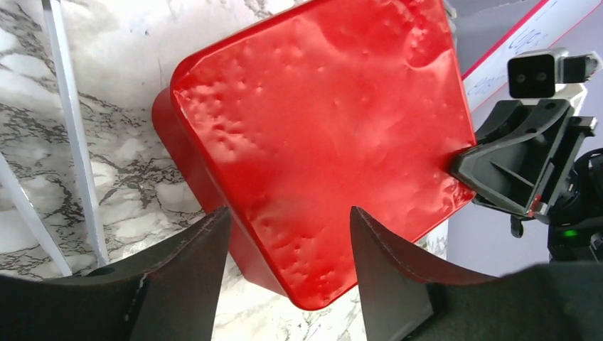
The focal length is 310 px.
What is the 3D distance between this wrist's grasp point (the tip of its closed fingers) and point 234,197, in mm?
35

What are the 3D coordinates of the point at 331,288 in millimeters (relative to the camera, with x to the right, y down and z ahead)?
(18, 75, 202)

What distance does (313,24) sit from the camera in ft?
0.54

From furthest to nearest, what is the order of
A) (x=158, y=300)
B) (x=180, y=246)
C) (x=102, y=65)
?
1. (x=102, y=65)
2. (x=180, y=246)
3. (x=158, y=300)

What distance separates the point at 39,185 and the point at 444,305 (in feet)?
0.63

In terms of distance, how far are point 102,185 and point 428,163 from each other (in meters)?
0.21

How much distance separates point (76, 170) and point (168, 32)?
10.7 cm

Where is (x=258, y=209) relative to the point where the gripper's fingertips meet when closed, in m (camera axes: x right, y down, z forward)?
(-0.018, 0.001, 0.022)

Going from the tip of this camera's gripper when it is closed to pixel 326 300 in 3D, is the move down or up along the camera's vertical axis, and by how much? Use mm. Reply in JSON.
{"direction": "down", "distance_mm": 64}

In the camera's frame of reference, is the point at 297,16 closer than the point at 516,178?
Yes

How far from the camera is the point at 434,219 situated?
23.1 cm

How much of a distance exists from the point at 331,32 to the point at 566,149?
0.23m

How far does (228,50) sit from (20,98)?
104 mm

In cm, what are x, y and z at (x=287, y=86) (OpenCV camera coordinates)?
(-0.9, -4.7, 16.4)

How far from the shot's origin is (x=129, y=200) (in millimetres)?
190

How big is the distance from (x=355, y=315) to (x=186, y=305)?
0.39 m

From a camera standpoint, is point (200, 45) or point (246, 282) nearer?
point (200, 45)

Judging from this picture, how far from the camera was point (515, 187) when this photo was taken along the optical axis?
251 millimetres

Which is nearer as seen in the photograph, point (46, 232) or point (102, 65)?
point (46, 232)

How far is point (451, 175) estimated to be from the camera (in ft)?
0.76

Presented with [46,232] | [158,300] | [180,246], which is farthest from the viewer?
[46,232]

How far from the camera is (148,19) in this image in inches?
7.59

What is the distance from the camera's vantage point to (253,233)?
174mm

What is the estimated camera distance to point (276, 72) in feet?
0.53

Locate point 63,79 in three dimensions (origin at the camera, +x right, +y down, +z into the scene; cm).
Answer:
(-11.4, -4.5, 14.5)

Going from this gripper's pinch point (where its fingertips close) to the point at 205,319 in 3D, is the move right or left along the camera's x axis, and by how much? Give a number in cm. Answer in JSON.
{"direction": "left", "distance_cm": 2.7}

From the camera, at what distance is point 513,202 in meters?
0.25
